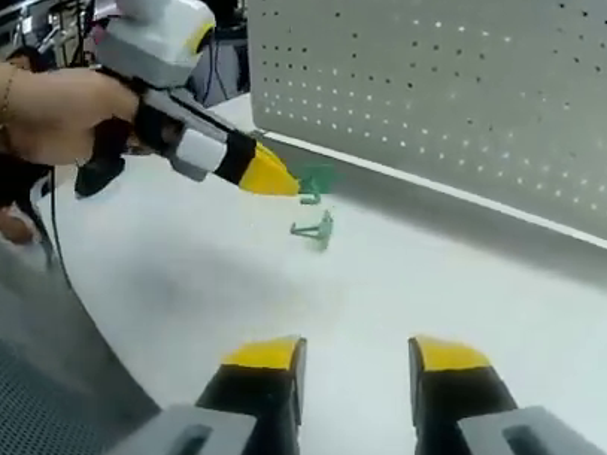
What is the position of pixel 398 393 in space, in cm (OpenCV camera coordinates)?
(6.2, 11.9, 19.3)

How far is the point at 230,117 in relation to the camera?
607mm

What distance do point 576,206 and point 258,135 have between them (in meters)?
0.493

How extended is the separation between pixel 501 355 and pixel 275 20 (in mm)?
480

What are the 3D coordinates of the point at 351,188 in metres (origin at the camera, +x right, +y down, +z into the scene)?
(0.060, -0.048, 0.389)

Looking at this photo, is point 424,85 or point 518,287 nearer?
point 518,287

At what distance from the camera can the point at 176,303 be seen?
26.6 centimetres

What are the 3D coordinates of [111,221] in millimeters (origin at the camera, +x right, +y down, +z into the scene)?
(-254, 0, 359)

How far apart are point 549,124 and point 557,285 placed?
171mm

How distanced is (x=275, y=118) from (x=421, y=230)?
0.976 ft

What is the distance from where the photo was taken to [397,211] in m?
0.350

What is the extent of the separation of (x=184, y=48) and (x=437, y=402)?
0.716ft

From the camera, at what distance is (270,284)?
28.1cm

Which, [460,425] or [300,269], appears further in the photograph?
[300,269]

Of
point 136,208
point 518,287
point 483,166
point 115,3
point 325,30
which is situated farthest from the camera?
point 136,208

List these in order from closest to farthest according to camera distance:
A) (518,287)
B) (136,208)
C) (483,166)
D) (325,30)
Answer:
1. (518,287)
2. (483,166)
3. (325,30)
4. (136,208)

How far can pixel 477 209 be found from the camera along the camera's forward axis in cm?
34.2

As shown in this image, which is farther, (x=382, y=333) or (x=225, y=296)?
(x=225, y=296)

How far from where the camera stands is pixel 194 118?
0.625ft

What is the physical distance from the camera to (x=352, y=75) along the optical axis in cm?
36.1

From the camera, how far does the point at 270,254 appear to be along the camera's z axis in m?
0.309

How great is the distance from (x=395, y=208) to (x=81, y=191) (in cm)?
46.4

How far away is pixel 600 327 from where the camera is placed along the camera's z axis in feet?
0.616
